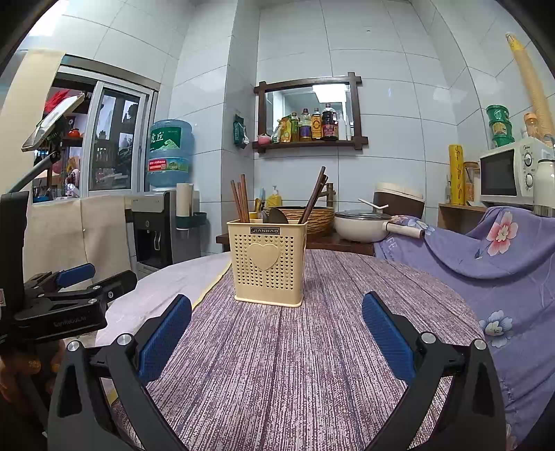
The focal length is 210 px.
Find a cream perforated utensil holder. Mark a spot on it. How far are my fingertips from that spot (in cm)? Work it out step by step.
Where the fingertips would meet: at (279, 292), depth ≈ 12.9 cm
Cream perforated utensil holder: at (266, 252), depth ≈ 36.8 cm
Forward = object depth - fingertip depth = 36.8 - 12.9 = 23.9 cm
Right of the fingertips ≈ -1.9 cm
Down from the fingertips ≈ -0.4 cm
Straight-line distance = √(forward² + right² + down²) = √(23.9² + (-1.9)² + (-0.4)²) = 24.0 cm
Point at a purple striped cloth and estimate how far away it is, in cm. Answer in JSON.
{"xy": [253, 376], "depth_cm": 20.5}
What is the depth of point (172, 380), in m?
0.180
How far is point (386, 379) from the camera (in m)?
0.177
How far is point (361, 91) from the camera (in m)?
1.118
